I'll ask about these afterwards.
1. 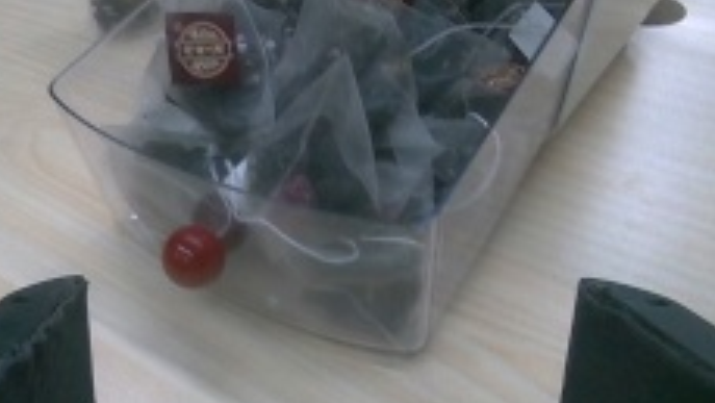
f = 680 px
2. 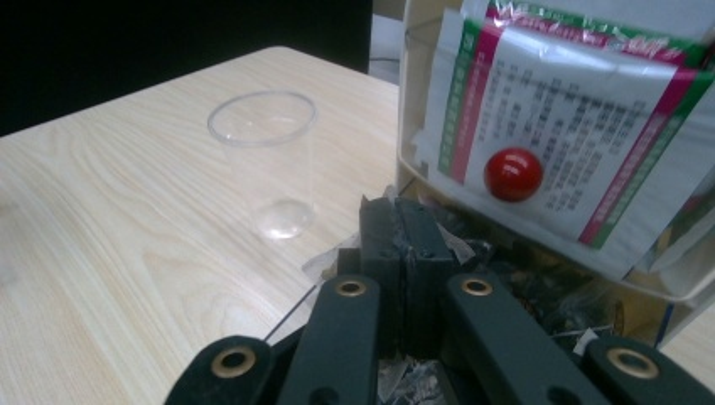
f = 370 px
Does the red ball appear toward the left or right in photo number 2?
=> right
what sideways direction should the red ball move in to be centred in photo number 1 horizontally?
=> right
